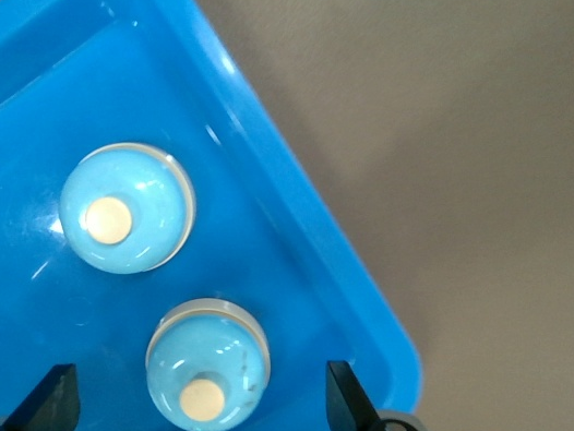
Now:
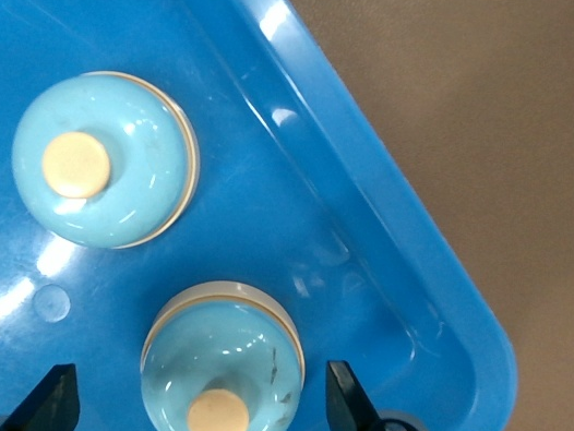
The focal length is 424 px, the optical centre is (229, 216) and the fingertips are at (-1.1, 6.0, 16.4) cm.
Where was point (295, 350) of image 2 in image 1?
[261, 352]
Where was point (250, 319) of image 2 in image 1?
[229, 328]
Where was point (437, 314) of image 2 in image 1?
[365, 331]
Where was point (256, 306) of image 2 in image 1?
[234, 318]
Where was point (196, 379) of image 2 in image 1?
[187, 371]
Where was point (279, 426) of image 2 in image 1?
[247, 407]
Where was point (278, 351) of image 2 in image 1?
[248, 353]
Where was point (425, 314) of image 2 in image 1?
[357, 330]
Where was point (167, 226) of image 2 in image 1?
[170, 257]
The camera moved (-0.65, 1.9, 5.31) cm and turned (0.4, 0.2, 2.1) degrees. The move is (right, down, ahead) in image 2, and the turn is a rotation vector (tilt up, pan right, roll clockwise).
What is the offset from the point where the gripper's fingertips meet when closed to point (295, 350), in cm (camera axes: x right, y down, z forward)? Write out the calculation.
Same point in image 1: (261, 352)
Lens distortion: small
With the camera's turn undone = (261, 352) rotated by (-0.4, -0.2, -2.1) degrees = (265, 354)
Parallax in x = 265 - 295 = -30 px
Pixels from centre = 265 - 229 = 36 px
Depth = (focal length * move right - pixels from centre * move ahead) / parallax = (424 * (-0.65) - 36 * 5.31) / (-30) = (-275.6 - 191.16) / (-30) = -466.76 / (-30) = 15.6 cm
Right of the camera = (x - centre x) * depth / focal length = (295 - 229) * 15.6 / 424 = 2.4 cm
Down from the camera = (y - centre y) * depth / focal length = (350 - 216) * 15.6 / 424 = 4.9 cm
Offset = (right, down, depth) - fingertips = (2.4, 4.9, 15.6) - (-1.1, 6.0, 16.4) = (3.5, -1.1, -0.8) cm
Is that point where the fingertips would close? maybe
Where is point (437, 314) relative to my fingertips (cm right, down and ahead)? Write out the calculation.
Same point in image 1: (365, 331)
Lens distortion: small
With the camera's turn undone = (365, 331) rotated by (-0.4, -0.2, -2.1) degrees = (368, 329)
Parallax in x = 368 - 437 = -69 px
Pixels from centre = 368 - 229 = 139 px
Depth = (focal length * move right - pixels from centre * move ahead) / parallax = (424 * (-0.65) - 139 * 5.31) / (-69) = (-275.6 - 738.09) / (-69) = -1013.69 / (-69) = 14.7 cm
Right of the camera = (x - centre x) * depth / focal length = (437 - 229) * 14.7 / 424 = 7.2 cm
Down from the camera = (y - centre y) * depth / focal length = (314 - 216) * 14.7 / 424 = 3.4 cm
Offset = (right, down, depth) - fingertips = (7.2, 3.4, 14.7) - (-1.1, 6.0, 16.4) = (8.3, -2.6, -1.7) cm
Is that point where the fingertips would close? no
